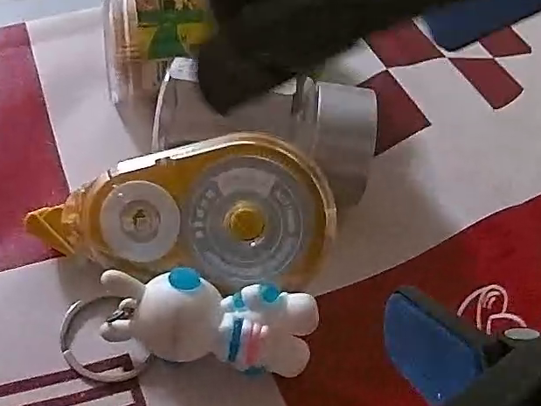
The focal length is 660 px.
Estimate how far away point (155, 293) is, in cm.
16.8
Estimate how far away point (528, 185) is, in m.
0.218
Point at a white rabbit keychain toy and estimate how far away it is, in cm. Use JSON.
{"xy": [177, 313], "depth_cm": 16.4}
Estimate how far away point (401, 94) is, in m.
0.244
